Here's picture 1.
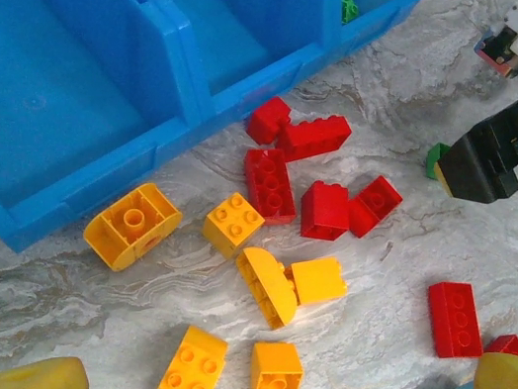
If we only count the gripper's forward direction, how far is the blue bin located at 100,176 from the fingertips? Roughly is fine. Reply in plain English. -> 0.17 meters ahead.
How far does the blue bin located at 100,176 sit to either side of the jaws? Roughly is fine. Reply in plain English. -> Estimate: 0.12 meters left.
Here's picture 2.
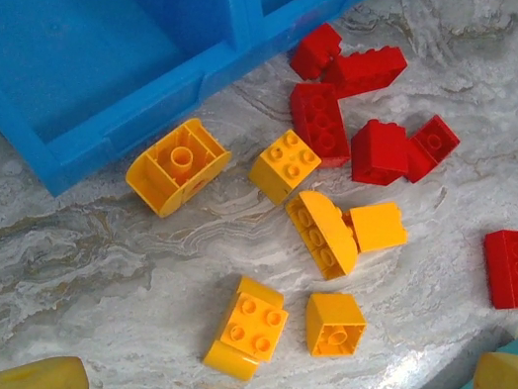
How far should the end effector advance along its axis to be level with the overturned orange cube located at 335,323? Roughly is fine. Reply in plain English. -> It's 0.13 meters.
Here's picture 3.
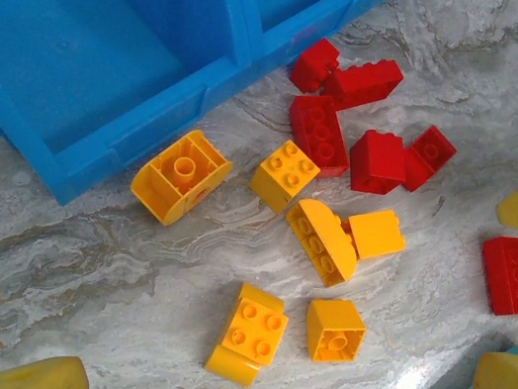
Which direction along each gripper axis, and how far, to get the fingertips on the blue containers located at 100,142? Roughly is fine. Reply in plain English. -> 0.10 meters left, 0.02 meters up and 0.15 meters forward.
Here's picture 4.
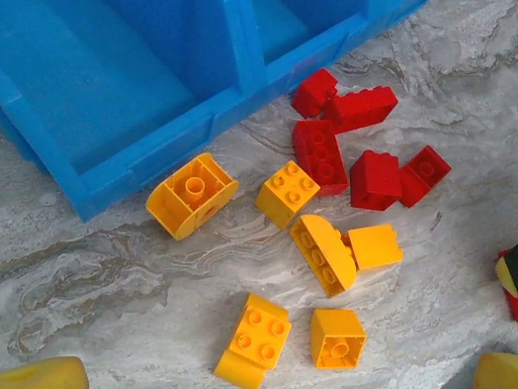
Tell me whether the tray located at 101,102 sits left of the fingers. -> yes
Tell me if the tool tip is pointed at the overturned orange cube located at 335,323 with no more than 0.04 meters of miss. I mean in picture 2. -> no
